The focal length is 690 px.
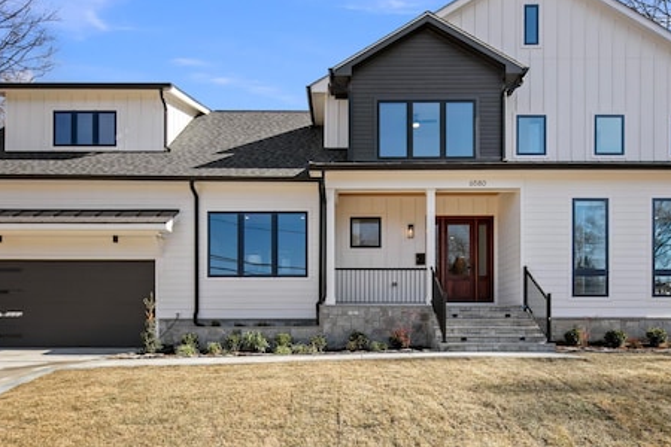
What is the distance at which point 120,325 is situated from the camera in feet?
54.8

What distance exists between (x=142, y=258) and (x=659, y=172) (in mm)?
12229

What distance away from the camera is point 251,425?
27.7 ft

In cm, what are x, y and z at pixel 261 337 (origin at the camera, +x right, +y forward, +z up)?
(-159, 1519, -247)

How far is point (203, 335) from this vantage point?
52.7 feet

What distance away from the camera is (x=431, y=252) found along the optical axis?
1548 cm

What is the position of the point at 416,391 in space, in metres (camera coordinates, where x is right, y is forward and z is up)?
(1.14, 9.65, -2.34)

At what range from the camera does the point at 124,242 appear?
16.5 metres

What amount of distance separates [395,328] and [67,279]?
788 cm

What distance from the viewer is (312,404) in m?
9.10

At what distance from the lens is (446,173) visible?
1548cm

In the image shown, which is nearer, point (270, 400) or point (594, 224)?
point (270, 400)

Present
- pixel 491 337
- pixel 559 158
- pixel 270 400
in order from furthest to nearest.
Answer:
pixel 559 158, pixel 491 337, pixel 270 400

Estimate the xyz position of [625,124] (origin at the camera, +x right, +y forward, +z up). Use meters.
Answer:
(7.29, 16.81, 2.49)

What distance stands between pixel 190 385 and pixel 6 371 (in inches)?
178

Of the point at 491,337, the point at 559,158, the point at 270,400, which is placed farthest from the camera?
the point at 559,158

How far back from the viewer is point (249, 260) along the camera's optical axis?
1655cm

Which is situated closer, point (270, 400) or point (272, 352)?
point (270, 400)

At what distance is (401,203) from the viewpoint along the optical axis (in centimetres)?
1745

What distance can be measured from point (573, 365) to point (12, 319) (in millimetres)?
12778

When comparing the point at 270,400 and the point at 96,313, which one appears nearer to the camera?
the point at 270,400

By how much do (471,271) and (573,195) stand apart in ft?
11.3

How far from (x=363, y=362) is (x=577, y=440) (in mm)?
4970
